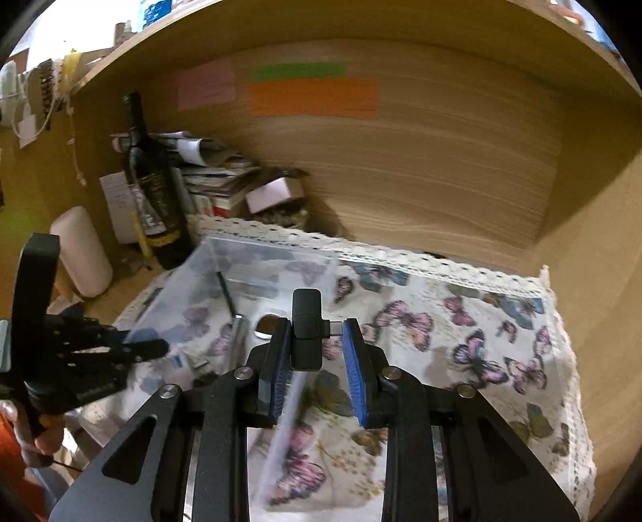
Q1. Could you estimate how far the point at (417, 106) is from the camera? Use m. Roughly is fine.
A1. Its depth is about 0.27 metres.

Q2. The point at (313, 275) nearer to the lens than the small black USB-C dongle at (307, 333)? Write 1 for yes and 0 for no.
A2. 0

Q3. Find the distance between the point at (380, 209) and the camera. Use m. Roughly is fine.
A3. Approximately 0.39 metres.

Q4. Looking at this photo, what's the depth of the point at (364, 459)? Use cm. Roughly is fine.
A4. About 16 centimetres from the camera.

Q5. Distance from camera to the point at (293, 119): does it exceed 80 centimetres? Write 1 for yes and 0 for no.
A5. 0

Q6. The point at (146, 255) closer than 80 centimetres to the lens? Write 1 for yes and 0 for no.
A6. 1

